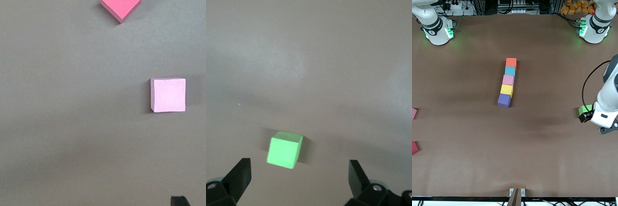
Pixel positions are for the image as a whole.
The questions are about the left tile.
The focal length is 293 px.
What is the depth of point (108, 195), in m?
0.65
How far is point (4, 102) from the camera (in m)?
0.63
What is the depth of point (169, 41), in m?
0.60
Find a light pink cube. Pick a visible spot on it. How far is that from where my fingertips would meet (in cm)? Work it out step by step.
Where the fingertips would meet: at (86, 201), depth: about 16.4 cm
Light pink cube: at (169, 94), depth: about 56.4 cm
Ahead = object depth - fingertip depth = 56.4 - 16.4 = 40.0 cm
Right of the fingertips: about 13.5 cm
Down from the fingertips: about -6.0 cm
Total distance = sqrt(ahead^2 + right^2 + down^2) = sqrt(40.0^2 + 13.5^2 + (-6.0)^2) = 42.6 cm
